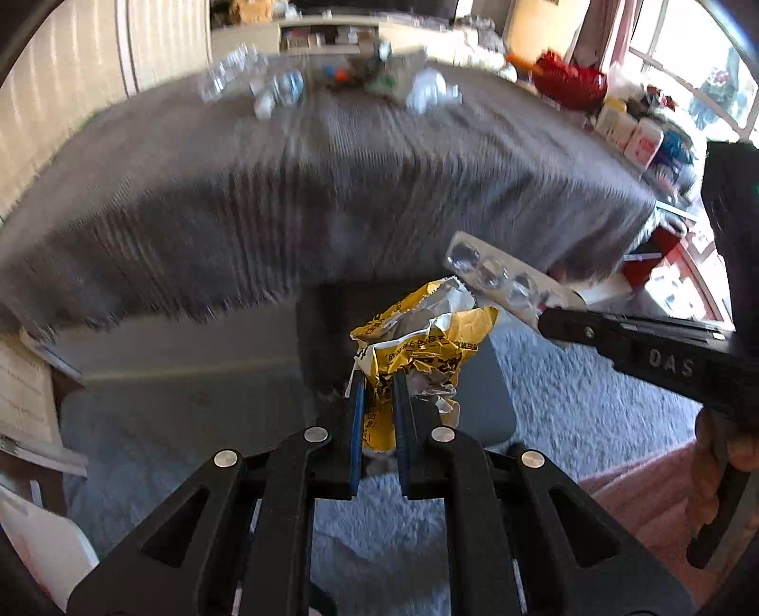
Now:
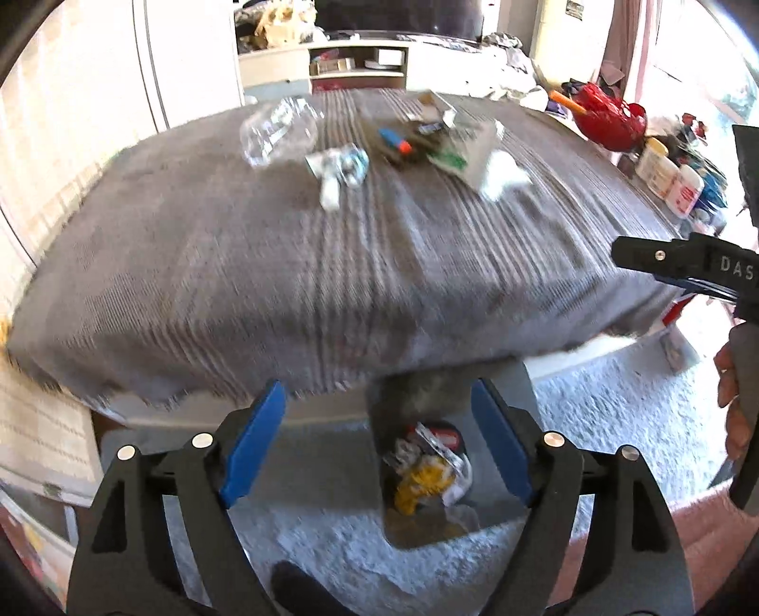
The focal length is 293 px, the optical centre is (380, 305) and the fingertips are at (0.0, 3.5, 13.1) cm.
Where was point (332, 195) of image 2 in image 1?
[267, 106]
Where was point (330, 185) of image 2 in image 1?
[266, 99]
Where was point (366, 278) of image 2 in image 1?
[280, 151]
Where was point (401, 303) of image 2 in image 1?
[309, 167]
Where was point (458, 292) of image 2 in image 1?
[366, 159]
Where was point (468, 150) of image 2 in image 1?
[399, 72]
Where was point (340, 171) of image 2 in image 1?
[276, 89]
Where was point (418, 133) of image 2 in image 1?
[357, 68]
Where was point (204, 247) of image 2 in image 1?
[150, 154]
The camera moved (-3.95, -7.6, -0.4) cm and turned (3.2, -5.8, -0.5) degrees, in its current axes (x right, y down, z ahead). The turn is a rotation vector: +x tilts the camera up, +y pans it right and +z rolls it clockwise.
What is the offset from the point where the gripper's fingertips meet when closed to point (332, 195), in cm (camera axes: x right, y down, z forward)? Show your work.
Same point in image 1: (267, 106)
Lens distortion: too large to triangulate
Depth by eye ~ 22.2 cm
Right of the camera ~ -3.8 cm
Down from the camera ~ -8.8 cm
Offset = (right, down, depth) - fingertips = (-3.8, -8.8, 22.2) - (0.0, 3.5, 13.1) = (-3.8, -12.3, 9.1) cm
Is that point where the fingertips would close? no
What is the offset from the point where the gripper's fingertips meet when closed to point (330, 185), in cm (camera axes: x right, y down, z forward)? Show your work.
Same point in image 1: (266, 99)
Lens distortion: too large to triangulate
Depth by eye ~ 22.7 cm
Right of the camera ~ -4.1 cm
Down from the camera ~ -10.1 cm
Offset = (right, down, depth) - fingertips = (-4.1, -10.1, 22.7) - (0.0, 3.5, 13.1) = (-4.1, -13.6, 9.6) cm
Is that point where the fingertips would close? no
